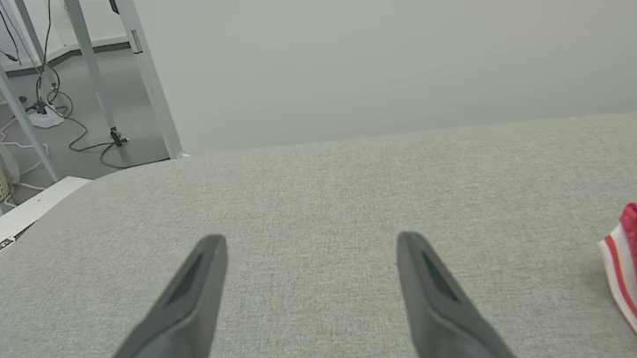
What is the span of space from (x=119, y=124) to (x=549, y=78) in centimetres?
137.6

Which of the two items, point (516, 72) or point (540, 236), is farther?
point (516, 72)

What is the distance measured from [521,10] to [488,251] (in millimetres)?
416

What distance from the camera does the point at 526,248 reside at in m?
0.249

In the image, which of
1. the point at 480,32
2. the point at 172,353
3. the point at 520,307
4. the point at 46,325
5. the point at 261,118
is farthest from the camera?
the point at 261,118

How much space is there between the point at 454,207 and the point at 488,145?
10.7 centimetres

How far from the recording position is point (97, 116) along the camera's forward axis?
5.317 feet

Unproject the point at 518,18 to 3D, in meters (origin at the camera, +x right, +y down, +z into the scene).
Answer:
(0.245, -0.197, 0.555)

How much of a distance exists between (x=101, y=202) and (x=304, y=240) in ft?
0.710

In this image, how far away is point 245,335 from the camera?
21.9 cm

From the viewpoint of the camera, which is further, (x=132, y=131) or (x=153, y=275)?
(x=132, y=131)

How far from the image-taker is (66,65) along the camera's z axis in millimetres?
2404

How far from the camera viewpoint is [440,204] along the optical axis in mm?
295

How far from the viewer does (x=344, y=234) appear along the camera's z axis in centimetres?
28.0

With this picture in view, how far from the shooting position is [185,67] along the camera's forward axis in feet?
2.069

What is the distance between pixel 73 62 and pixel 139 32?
2.188 m

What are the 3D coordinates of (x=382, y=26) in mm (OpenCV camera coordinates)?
(81, -196, 577)

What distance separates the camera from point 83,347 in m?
0.227

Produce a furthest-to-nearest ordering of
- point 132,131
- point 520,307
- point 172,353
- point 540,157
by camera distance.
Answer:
point 132,131 > point 540,157 > point 520,307 > point 172,353

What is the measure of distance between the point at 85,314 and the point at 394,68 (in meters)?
0.489

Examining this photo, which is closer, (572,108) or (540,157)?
(540,157)

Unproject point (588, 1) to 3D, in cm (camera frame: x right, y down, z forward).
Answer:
(32.1, -21.1, 53.8)

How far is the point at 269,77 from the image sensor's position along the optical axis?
0.626 m
